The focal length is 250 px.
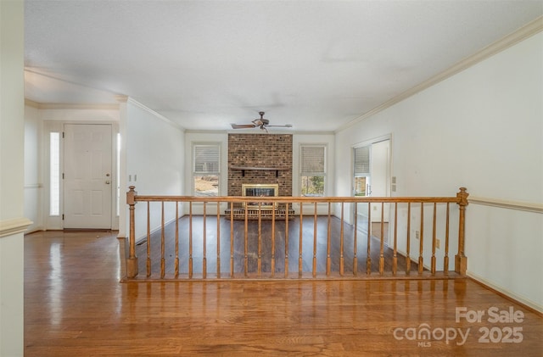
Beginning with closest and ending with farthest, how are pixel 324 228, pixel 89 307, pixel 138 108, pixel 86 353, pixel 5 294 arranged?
1. pixel 5 294
2. pixel 86 353
3. pixel 89 307
4. pixel 138 108
5. pixel 324 228

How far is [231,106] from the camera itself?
4.28 metres

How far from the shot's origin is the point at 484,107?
231 cm

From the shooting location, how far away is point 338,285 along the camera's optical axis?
2.36m

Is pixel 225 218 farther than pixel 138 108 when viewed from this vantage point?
Yes

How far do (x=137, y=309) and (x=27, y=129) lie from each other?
4481 millimetres

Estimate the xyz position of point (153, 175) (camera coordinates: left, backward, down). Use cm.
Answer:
(234, -489, -7)

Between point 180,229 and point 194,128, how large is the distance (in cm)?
278

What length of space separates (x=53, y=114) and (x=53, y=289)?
3775 mm

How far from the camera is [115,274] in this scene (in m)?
2.64

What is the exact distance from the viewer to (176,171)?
20.1ft

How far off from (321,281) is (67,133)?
5.18m

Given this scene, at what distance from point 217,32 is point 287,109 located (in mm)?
2564

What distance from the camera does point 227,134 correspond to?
6848 mm

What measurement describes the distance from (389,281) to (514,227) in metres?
1.13

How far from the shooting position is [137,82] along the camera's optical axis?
10.6 ft

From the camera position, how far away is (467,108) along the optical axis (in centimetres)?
251

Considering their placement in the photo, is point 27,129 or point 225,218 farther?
point 225,218

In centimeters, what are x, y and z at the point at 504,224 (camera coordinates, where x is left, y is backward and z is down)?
(-202, -213, 40)

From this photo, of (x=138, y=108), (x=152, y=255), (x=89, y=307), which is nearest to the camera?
(x=89, y=307)

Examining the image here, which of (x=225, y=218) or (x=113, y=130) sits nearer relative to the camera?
(x=113, y=130)

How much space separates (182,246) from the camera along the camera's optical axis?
3.82 meters

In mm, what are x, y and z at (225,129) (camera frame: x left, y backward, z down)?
(1237, -6578, -1316)
